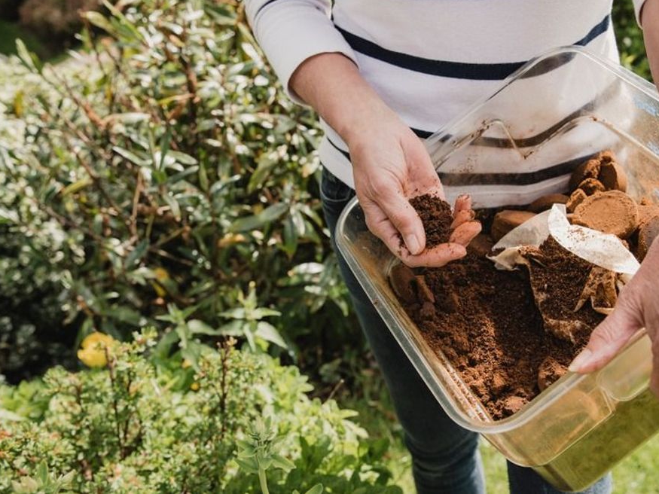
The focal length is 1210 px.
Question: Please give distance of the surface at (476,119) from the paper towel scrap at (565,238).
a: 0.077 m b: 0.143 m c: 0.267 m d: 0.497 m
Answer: b

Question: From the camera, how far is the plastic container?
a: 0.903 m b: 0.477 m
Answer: a

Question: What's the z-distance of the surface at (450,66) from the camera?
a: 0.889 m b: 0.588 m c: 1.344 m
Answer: a

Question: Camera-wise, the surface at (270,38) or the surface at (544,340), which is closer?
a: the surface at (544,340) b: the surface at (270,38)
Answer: a

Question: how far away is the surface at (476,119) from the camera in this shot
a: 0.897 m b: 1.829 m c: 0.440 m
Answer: a

